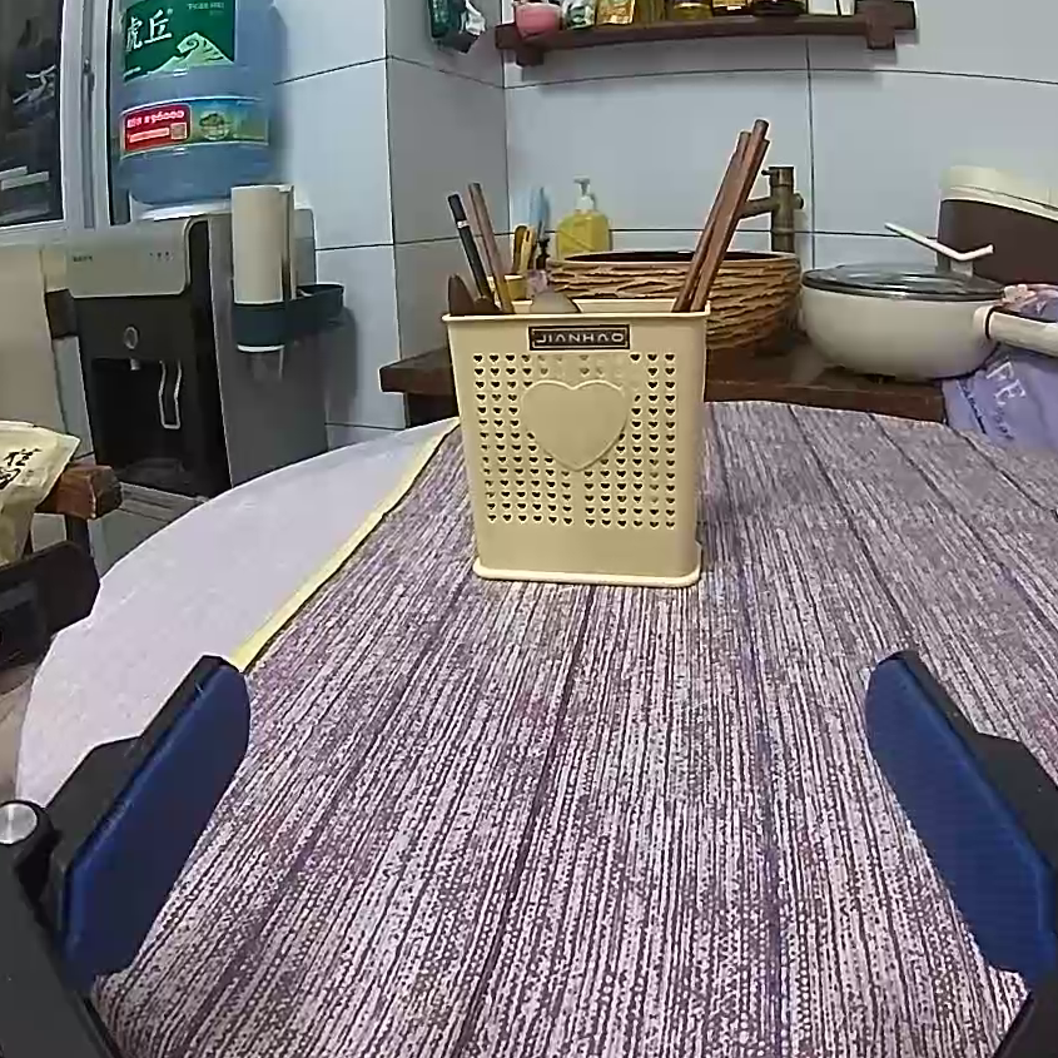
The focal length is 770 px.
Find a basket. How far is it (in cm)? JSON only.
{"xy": [579, 411], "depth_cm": 40.8}
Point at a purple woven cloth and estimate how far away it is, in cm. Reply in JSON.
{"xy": [557, 924], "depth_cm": 20.5}
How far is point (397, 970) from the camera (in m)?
0.185
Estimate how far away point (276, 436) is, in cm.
116.4
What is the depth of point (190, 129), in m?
0.983
